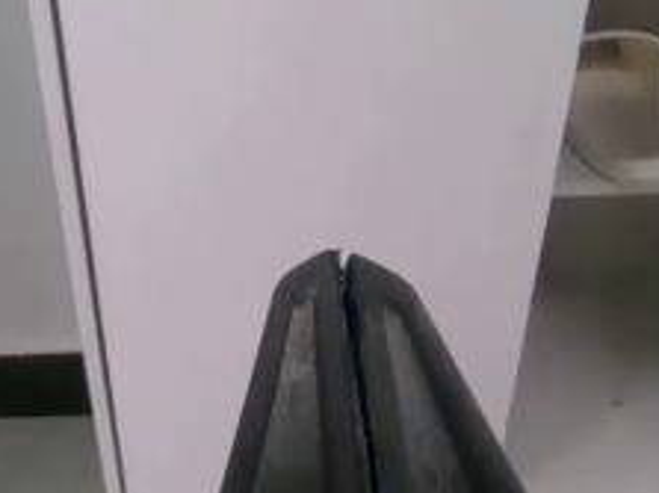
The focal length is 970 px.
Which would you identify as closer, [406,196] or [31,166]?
[406,196]

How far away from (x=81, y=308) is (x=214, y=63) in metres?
0.148

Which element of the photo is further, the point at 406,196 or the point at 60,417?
the point at 60,417

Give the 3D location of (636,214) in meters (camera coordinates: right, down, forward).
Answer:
(0.249, -0.025, 0.814)

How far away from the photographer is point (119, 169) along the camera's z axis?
45.6cm

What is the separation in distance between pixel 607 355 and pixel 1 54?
0.505 metres

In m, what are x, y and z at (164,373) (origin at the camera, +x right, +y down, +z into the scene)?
(-0.092, 0.070, 0.524)

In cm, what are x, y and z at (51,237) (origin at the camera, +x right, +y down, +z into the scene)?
(-22.9, -0.7, 78.4)

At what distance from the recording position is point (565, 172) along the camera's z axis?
1.911 ft

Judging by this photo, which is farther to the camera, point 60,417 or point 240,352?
point 60,417

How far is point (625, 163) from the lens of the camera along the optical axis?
566 millimetres

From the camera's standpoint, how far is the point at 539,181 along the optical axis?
1.596 ft

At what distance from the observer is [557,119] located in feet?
1.541

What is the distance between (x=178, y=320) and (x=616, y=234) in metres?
0.448

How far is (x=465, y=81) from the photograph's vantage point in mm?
454

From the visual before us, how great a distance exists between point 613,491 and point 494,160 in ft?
0.919

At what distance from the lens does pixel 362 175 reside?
47.6cm

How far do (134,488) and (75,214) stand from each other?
196 mm

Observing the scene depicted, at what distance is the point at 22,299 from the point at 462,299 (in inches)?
17.42

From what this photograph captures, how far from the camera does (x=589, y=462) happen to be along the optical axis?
66.2 cm

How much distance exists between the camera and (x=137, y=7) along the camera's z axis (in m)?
0.420
